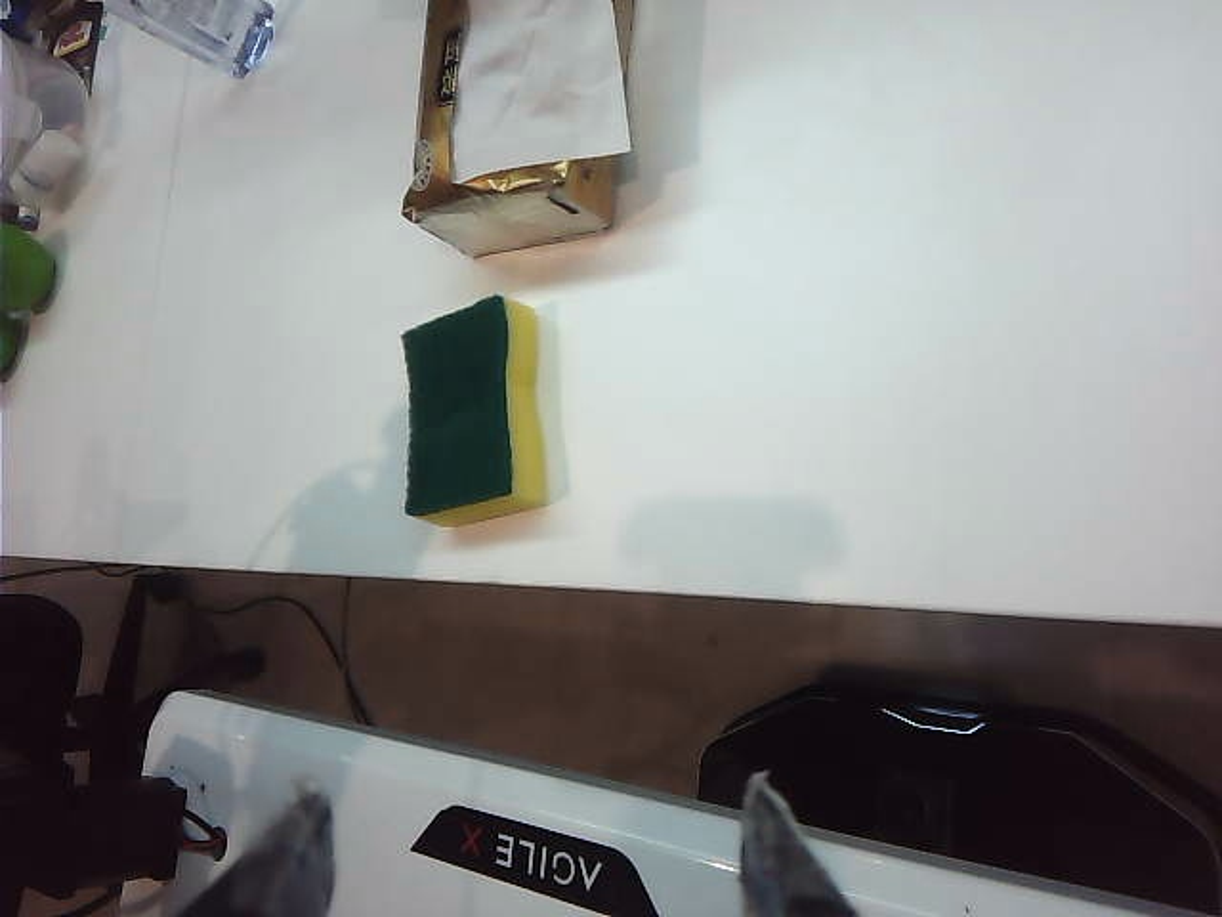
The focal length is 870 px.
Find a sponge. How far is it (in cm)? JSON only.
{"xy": [472, 362], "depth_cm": 43.1}
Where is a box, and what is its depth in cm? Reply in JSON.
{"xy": [554, 201], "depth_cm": 40.6}
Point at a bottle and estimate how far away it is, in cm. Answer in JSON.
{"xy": [226, 33], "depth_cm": 63.8}
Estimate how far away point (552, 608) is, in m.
1.395
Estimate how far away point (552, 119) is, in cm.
39.4
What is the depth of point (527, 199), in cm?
40.7
